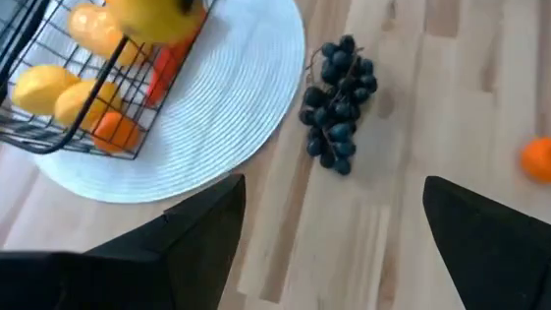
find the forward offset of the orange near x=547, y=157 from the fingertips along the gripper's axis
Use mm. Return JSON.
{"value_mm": 174}
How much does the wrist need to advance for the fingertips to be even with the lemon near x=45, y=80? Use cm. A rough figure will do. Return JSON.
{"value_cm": 26}
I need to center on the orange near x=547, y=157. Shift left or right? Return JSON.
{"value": "right"}
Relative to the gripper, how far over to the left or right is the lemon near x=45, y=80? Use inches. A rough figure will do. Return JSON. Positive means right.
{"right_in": -12}
